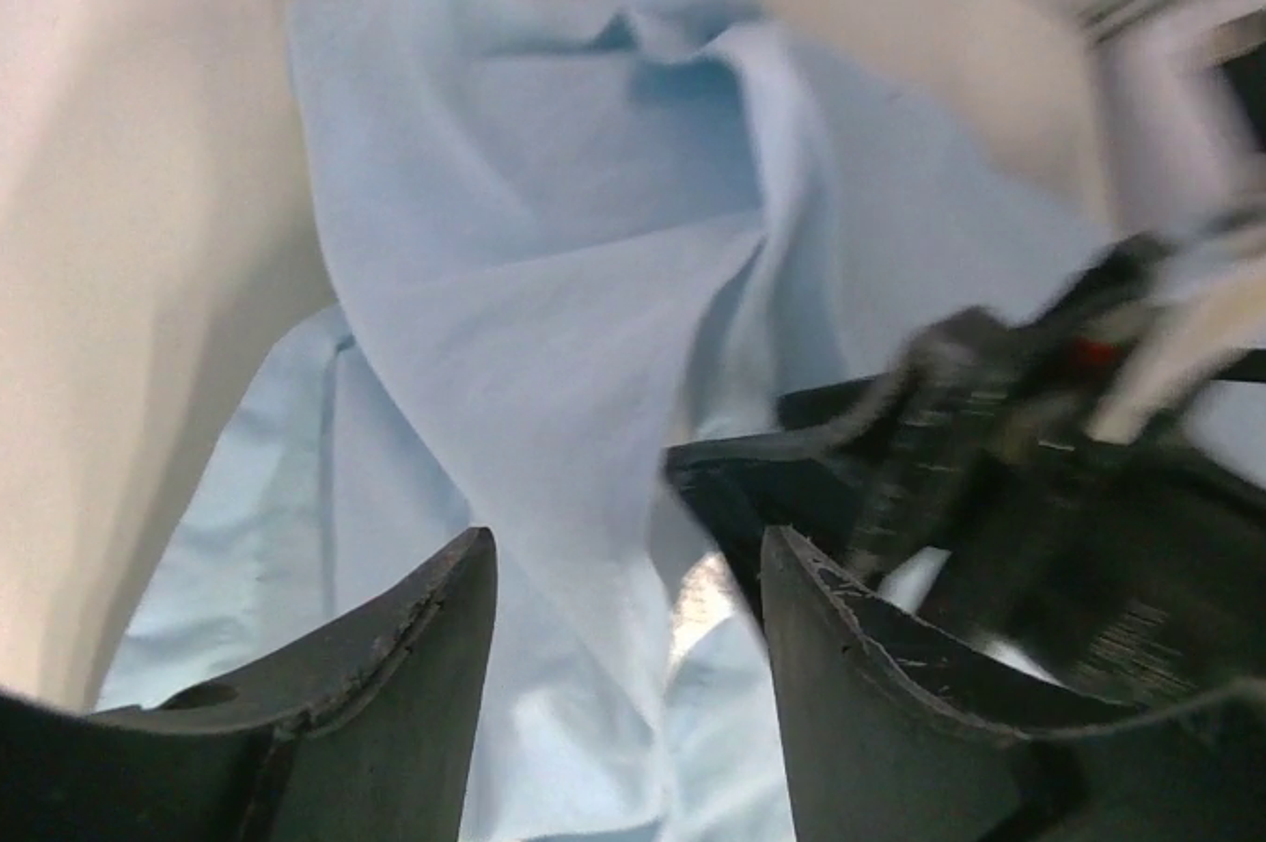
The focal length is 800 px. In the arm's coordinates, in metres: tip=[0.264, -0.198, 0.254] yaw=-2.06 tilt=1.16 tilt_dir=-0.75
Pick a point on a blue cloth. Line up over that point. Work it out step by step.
Blue cloth: at (782, 233)
Where the gripper would land: (351, 587)
Offset right in the picture: about 0.089 m
Offset up in the picture: about 0.109 m
Picture right, in the arm's axes = (cos(yaw), sin(yaw)) = (cos(-2.06), sin(-2.06)) = (-0.470, -0.883)
Picture up, in the arm's axes = (-sin(yaw), cos(yaw)) = (0.883, -0.470)
Move = offset right * picture right + offset up * picture up = 0.089 * (-0.470, -0.883) + 0.109 * (0.883, -0.470) = (0.054, -0.130) m
Target = tip + move = (0.264, -0.198) + (0.054, -0.130) = (0.318, -0.328) m
Distance to move = sqrt(0.054^2 + (-0.130)^2) = 0.141 m
Lined up before moving (within 0.02 m)? 0.141 >= 0.02, so no
